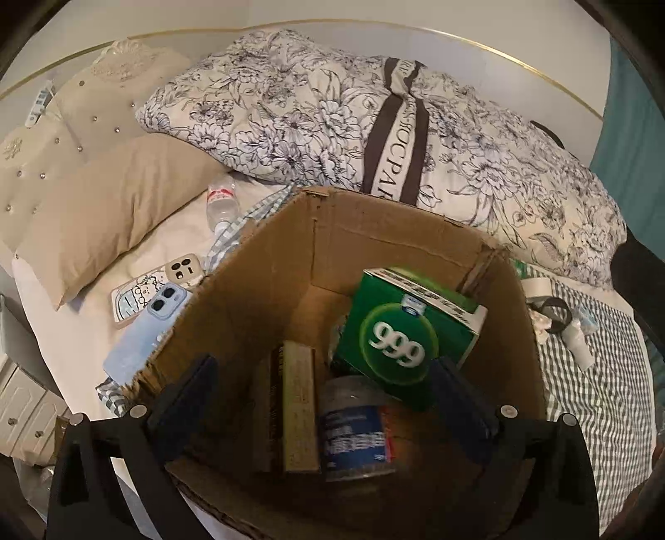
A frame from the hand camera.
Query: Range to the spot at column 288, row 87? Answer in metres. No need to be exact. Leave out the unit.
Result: 0.49
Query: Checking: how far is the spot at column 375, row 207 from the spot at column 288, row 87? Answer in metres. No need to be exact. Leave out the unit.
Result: 0.50
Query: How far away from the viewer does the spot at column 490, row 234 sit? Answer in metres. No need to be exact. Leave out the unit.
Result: 0.42
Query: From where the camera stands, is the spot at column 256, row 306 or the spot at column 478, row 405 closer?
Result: spot at column 478, row 405
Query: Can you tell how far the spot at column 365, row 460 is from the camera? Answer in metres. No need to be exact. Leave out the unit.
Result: 0.15
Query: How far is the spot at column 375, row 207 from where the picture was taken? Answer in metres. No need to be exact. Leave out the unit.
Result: 0.24
